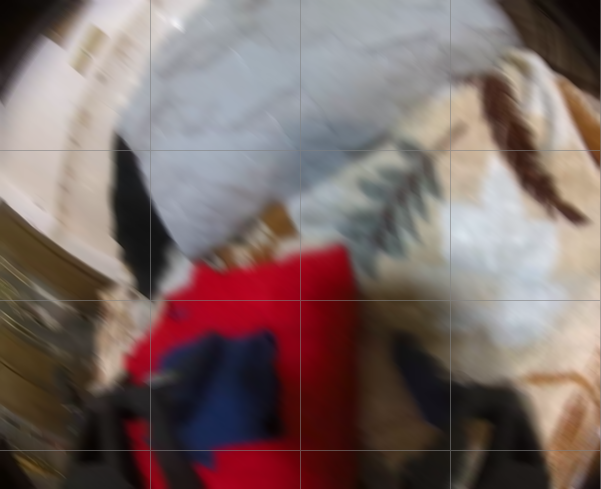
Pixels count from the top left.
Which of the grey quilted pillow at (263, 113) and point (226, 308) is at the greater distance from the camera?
point (226, 308)
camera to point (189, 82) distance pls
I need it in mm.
167 millimetres
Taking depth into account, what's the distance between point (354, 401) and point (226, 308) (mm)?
132 millimetres
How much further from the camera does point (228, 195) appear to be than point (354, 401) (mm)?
91 millimetres
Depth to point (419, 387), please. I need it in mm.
67 millimetres
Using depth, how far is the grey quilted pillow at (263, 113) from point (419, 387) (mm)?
202 millimetres
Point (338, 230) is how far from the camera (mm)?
157 millimetres
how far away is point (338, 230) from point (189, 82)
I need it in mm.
227 millimetres
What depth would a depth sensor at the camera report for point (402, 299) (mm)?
112 millimetres
